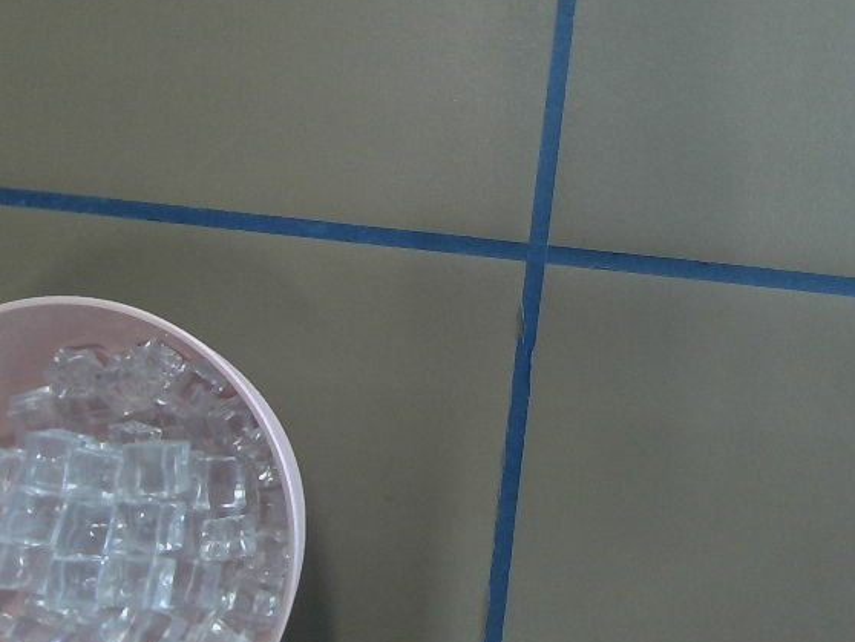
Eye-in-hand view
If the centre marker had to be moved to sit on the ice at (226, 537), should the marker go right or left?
left
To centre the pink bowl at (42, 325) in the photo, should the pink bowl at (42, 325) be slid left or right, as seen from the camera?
right
